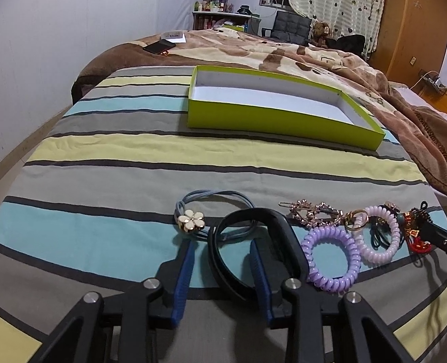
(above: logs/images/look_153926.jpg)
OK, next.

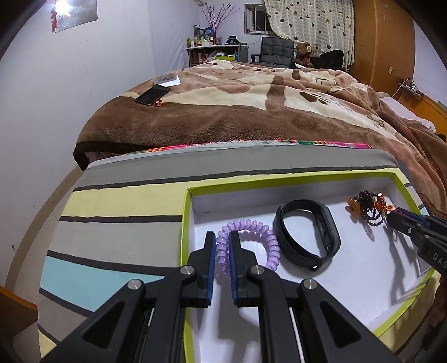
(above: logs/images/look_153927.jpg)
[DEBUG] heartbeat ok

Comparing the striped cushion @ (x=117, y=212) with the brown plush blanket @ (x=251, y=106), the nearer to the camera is the striped cushion.
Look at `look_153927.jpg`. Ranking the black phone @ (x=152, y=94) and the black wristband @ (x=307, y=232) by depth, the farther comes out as the black phone.
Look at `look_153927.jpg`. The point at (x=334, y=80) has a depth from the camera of 31 in.
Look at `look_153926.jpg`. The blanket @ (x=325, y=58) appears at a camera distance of 42 in.
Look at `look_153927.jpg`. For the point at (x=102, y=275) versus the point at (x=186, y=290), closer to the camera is the point at (x=186, y=290).
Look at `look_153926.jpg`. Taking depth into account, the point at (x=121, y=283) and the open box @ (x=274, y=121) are 8 in apart.
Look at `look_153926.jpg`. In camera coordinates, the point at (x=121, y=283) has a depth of 4 in.
